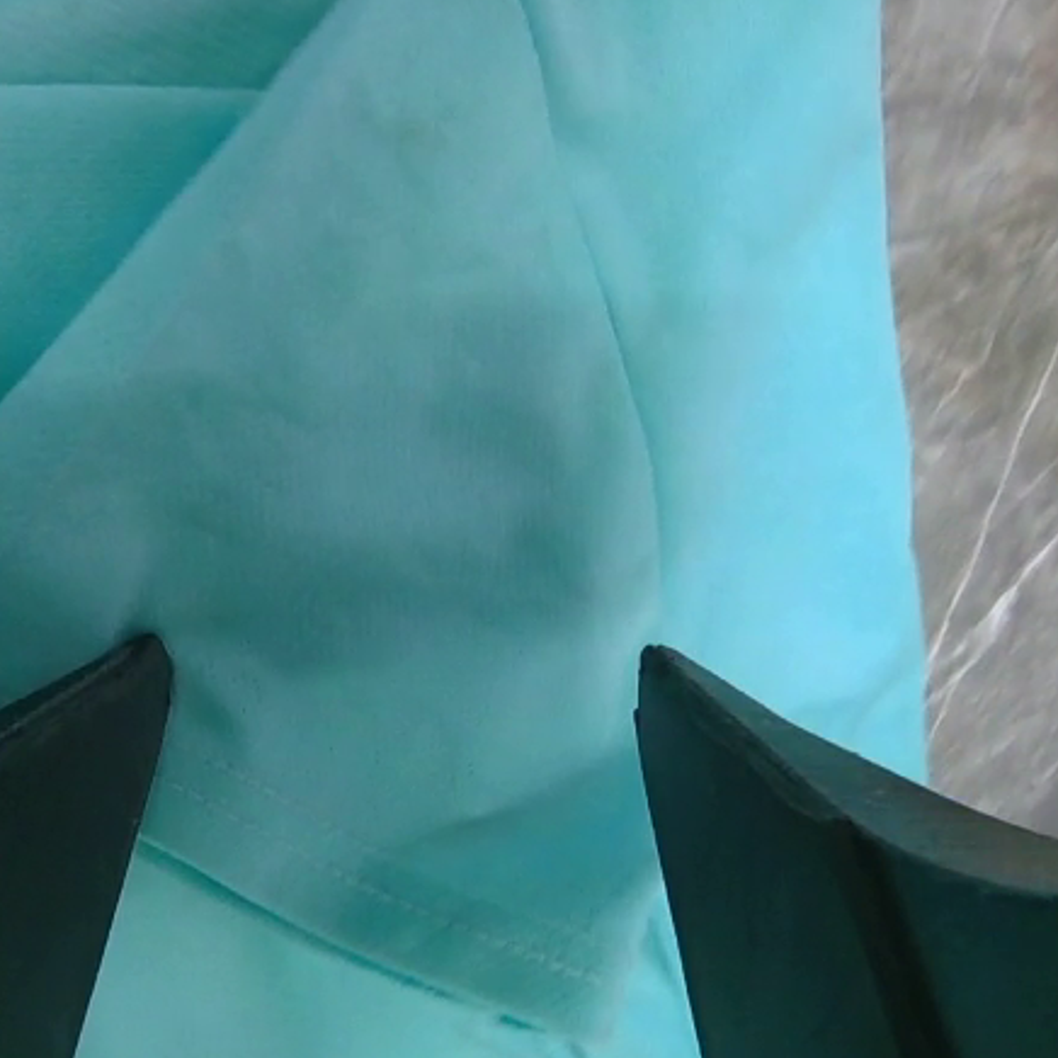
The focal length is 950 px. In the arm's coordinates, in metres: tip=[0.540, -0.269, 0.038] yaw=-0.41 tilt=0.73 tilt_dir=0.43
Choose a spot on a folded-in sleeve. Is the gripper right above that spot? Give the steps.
Folded-in sleeve: at (387, 399)
Where the gripper would land: (353, 629)
Offset right in the picture ~ 0.007 m
Offset up in the picture ~ 0.038 m
Picture right, in the arm's axes = (cos(yaw), sin(yaw)) = (cos(-0.41), sin(-0.41)) = (0.917, -0.399)
Picture up, in the arm's axes = (-sin(yaw), cos(yaw)) = (0.399, 0.917)
Move = offset right * picture right + offset up * picture up = 0.007 * (0.917, -0.399) + 0.038 * (0.399, 0.917) = (0.022, 0.032) m
New position = tip + move = (0.540, -0.269) + (0.022, 0.032) = (0.562, -0.237) m
Distance to move = sqrt(0.022**2 + 0.032**2) = 0.039 m
Lined up (within 0.02 m)? 0.039 >= 0.02, so no
